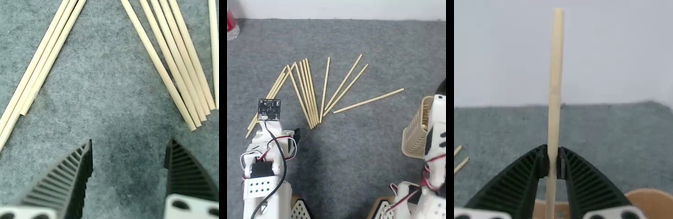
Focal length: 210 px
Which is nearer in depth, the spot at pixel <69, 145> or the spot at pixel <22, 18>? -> spot at pixel <69, 145>
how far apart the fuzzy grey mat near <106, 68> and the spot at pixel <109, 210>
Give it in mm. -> 103
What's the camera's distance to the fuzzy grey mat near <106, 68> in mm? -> 164
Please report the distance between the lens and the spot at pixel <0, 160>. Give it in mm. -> 153
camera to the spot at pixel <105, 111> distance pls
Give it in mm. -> 156
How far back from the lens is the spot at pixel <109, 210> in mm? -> 142
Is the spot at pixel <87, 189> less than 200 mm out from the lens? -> yep
